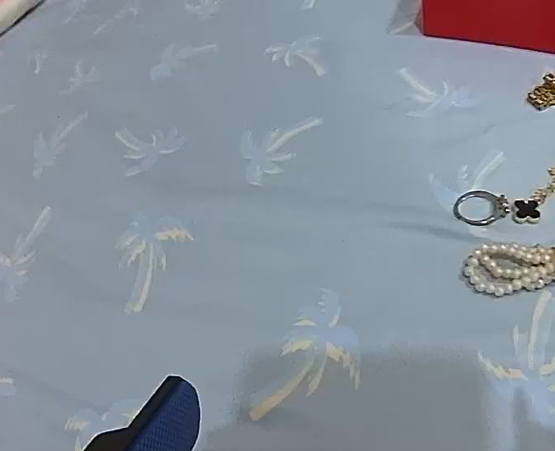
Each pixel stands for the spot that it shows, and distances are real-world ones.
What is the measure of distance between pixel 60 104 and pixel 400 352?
30.2 cm

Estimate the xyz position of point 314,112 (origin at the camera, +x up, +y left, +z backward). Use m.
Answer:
(0.064, -0.020, -0.281)

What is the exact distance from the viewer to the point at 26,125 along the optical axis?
1.137ft

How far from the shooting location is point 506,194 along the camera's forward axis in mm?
219

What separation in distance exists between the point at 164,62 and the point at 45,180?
121mm

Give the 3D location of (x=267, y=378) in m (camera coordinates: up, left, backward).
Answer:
(-0.059, 0.005, -0.192)

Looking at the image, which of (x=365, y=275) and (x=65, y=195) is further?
(x=65, y=195)

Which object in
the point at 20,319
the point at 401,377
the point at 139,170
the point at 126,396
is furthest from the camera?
the point at 139,170

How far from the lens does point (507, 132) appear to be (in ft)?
0.79

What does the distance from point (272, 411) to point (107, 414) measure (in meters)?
0.07

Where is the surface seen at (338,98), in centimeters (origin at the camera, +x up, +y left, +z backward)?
(7.3, -3.4, -28.4)

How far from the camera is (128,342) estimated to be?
0.709 feet

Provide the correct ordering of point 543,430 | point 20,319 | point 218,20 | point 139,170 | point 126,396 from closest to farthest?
point 543,430 < point 126,396 < point 20,319 < point 139,170 < point 218,20

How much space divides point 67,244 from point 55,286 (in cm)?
2.6

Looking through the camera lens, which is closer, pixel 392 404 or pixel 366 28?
pixel 392 404

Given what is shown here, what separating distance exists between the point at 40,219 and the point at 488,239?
0.24 meters

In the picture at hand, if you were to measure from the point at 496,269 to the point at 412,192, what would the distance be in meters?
0.06

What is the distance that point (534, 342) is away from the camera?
0.17m

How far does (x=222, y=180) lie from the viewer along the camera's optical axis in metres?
0.26

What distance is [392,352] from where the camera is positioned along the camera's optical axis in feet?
0.61

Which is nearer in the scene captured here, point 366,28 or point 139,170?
point 139,170

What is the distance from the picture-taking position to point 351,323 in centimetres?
19.9

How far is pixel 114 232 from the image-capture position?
0.845 ft
